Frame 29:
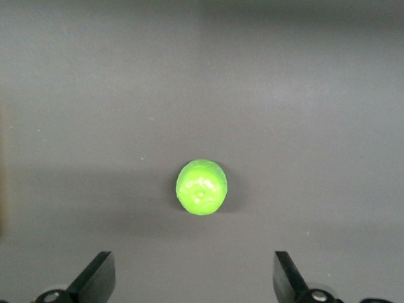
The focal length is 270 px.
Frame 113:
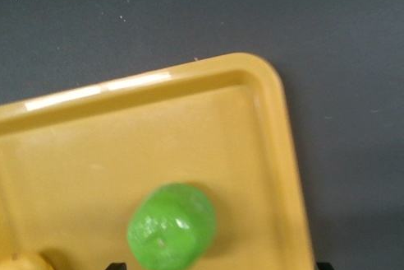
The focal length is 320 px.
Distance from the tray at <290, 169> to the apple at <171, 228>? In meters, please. 0.109
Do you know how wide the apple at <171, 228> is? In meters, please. 0.082
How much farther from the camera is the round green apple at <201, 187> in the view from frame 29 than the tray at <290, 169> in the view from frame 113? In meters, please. 0.076
